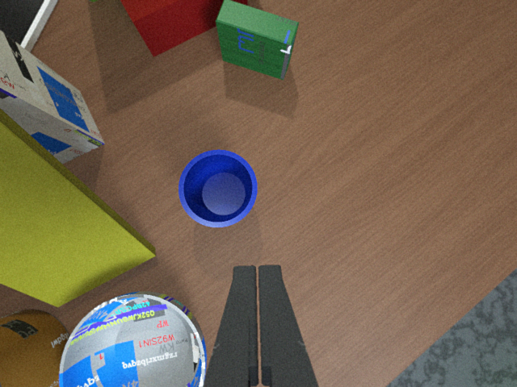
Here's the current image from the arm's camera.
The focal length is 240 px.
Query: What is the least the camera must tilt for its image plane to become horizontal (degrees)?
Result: around 7°
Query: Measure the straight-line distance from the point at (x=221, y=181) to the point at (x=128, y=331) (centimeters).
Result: around 12.8 centimetres
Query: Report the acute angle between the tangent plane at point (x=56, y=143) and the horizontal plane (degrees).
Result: around 90°
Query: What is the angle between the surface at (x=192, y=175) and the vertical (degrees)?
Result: around 6°
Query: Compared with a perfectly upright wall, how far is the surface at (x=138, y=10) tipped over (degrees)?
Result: around 90°
